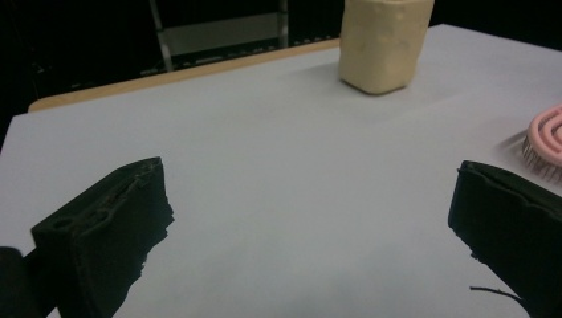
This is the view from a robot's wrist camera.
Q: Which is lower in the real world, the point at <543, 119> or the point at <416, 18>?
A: the point at <543, 119>
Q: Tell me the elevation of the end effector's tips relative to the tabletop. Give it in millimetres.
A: 92 millimetres
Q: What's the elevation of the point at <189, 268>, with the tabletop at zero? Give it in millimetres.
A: 0 millimetres
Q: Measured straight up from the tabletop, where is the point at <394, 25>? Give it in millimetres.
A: 87 millimetres
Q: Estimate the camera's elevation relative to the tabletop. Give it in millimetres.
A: 168 millimetres
